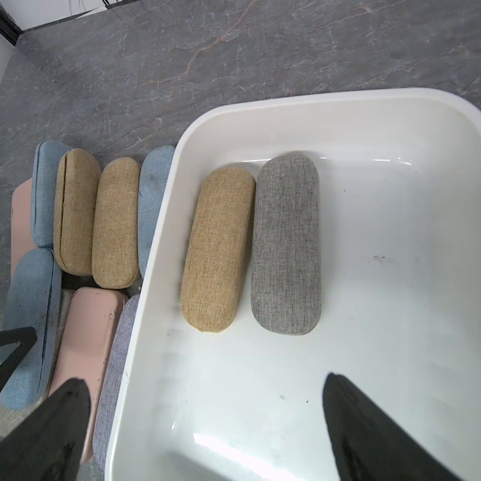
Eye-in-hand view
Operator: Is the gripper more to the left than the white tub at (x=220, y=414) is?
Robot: yes
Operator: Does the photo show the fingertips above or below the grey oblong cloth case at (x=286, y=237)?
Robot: below
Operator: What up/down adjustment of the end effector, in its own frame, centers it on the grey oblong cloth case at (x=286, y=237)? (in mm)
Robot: 26 mm down
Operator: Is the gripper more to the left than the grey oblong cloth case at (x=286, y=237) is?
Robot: yes
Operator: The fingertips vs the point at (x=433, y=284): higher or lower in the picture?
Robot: lower
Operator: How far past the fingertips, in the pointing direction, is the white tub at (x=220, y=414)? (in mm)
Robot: approx. 102 mm
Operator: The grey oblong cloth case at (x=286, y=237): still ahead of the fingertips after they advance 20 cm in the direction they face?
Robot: no
